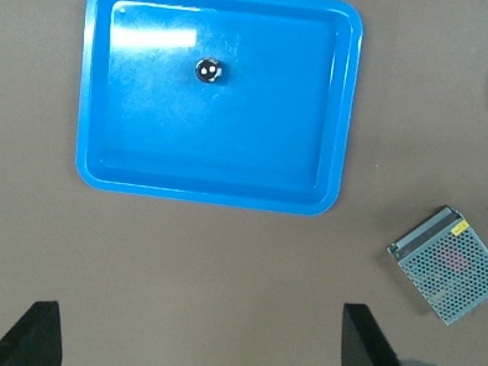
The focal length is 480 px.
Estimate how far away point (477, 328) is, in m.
0.649
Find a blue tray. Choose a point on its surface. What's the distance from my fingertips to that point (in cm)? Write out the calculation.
Where the fingertips would meet: at (201, 330), depth ≈ 16.4 cm
Blue tray: at (218, 97), depth ≈ 61.4 cm
Ahead = object depth − fingertip depth = 61.4 − 16.4 = 45.0 cm
Right of the fingertips ≈ -0.7 cm
Down from the fingertips ≈ -12.8 cm
Straight-line distance = √(ahead² + right² + down²) = √(45.0² + (-0.7)² + (-12.8)²) = 46.8 cm
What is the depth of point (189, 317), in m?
0.661
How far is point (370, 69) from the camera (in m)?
0.603
